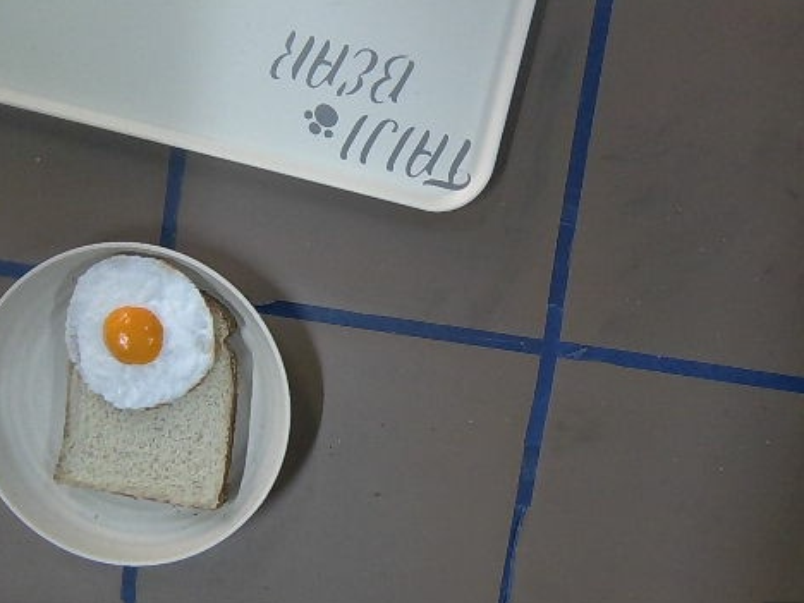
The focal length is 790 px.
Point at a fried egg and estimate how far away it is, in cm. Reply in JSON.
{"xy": [138, 325], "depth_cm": 47.2}
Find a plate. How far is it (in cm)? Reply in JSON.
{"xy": [21, 356], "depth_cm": 49.8}
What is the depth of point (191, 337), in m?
0.477
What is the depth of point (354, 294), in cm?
49.8
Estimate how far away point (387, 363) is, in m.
0.502
